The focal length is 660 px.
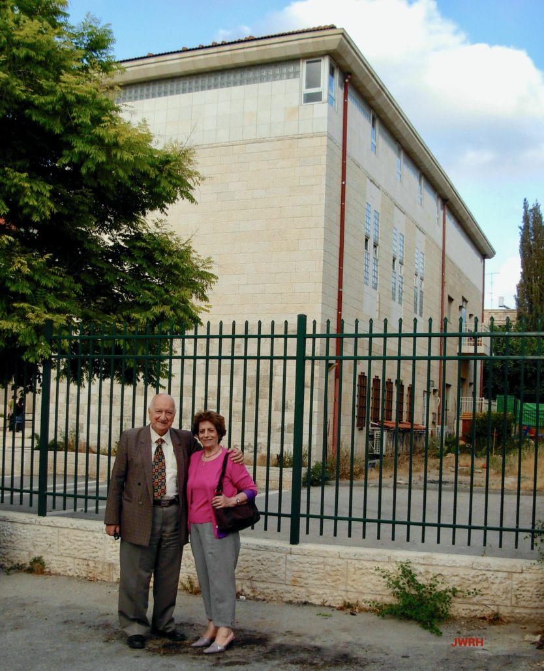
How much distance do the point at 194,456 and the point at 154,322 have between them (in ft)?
16.8

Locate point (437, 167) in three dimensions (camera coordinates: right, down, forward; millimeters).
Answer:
(6721, -6827, 26844)

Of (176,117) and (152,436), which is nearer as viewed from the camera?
(152,436)

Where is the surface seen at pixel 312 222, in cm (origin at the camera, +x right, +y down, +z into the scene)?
(104, -292, 1705)

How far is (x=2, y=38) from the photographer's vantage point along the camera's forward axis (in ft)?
26.0

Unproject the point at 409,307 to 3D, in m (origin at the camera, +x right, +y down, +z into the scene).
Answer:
(5.18, -1.04, 24.78)

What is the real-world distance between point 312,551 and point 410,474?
1.14 m

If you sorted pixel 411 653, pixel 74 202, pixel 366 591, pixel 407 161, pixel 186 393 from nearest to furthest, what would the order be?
pixel 411 653 < pixel 366 591 < pixel 74 202 < pixel 186 393 < pixel 407 161

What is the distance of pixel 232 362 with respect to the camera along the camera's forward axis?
6445 millimetres

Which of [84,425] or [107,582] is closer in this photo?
[107,582]

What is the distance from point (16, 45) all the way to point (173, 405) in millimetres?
5659

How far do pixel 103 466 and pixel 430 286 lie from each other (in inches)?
697

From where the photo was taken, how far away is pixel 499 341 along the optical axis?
37531 millimetres

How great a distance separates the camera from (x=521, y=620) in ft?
17.3

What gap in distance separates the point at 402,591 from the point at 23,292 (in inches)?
228

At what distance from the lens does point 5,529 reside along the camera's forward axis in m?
7.10

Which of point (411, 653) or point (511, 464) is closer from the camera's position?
point (411, 653)

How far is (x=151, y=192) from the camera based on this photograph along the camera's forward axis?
9.80 metres

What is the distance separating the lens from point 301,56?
17500 mm

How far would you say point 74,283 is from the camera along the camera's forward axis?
9.11 metres

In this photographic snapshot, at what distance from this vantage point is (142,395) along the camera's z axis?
579 inches

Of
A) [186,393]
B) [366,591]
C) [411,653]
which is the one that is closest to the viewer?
[411,653]

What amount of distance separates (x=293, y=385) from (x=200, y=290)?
574 centimetres
